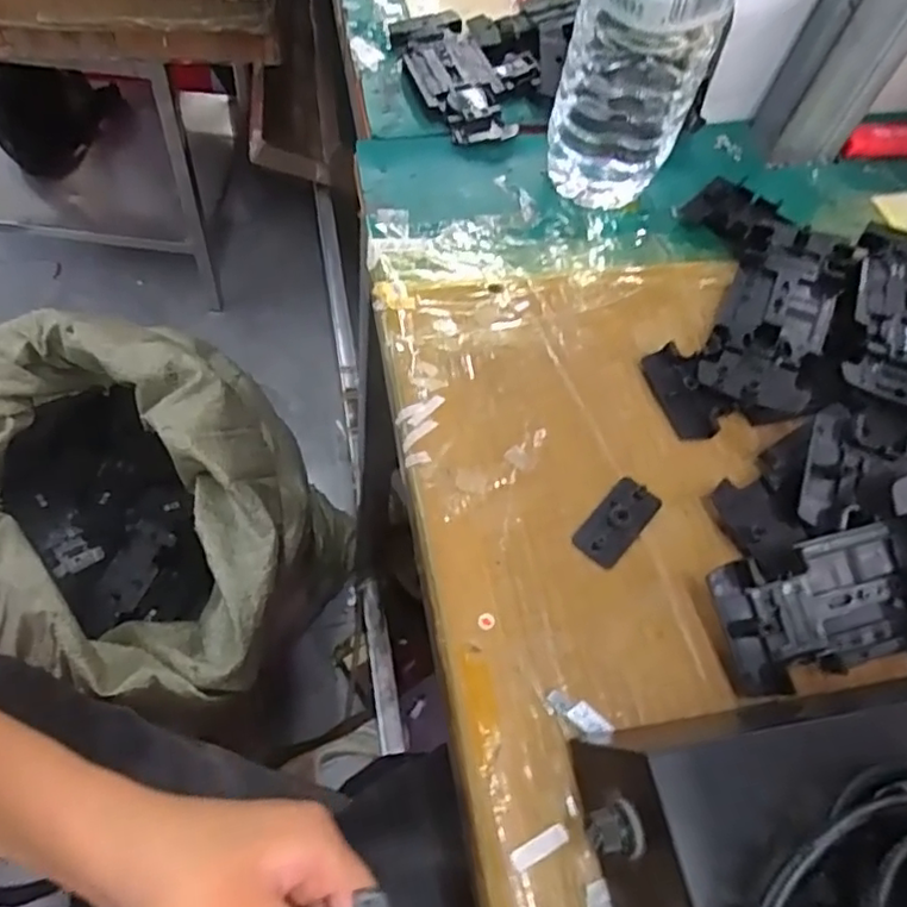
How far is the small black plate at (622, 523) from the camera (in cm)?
29.7
